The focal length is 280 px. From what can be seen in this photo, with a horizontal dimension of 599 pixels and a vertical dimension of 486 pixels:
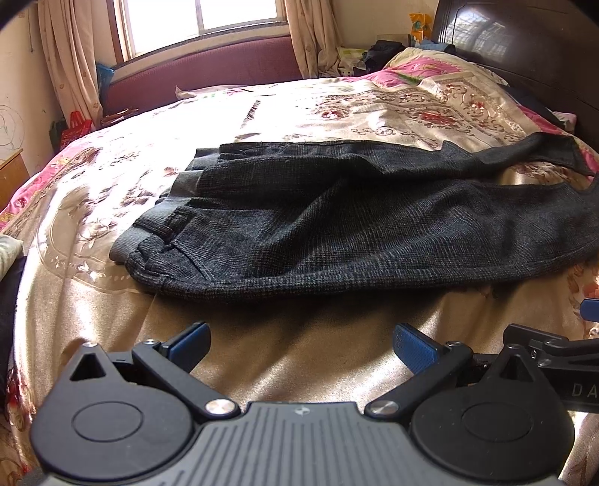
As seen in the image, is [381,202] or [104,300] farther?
[381,202]

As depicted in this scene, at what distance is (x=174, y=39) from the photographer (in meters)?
1.59

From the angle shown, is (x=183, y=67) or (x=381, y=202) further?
(x=183, y=67)

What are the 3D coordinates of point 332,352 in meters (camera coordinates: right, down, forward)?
(0.020, 0.057, 0.167)

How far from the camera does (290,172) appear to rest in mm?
290

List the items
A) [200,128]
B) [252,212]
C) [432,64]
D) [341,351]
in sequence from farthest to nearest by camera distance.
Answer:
[432,64] > [200,128] > [252,212] > [341,351]

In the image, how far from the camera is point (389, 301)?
190 mm

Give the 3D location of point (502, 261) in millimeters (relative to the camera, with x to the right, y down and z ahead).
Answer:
(180, 0, 201)

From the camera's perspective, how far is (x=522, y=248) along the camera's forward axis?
8.39 inches

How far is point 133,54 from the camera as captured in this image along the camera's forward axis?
1.54 metres

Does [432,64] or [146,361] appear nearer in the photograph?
[146,361]

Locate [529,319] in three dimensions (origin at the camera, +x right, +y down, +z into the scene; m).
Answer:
(0.185, 0.047, 0.165)

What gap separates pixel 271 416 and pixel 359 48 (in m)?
2.42

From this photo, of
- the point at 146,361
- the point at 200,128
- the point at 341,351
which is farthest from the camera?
the point at 200,128

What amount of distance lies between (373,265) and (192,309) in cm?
13.5

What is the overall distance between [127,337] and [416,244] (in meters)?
0.24

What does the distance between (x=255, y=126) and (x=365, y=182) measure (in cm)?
35.8

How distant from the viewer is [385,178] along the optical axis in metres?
0.30

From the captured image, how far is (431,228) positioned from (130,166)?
0.55 m

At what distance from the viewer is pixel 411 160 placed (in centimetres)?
37.7

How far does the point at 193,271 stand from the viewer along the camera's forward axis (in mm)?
213

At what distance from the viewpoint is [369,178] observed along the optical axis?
0.29 metres

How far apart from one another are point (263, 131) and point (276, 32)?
1863mm
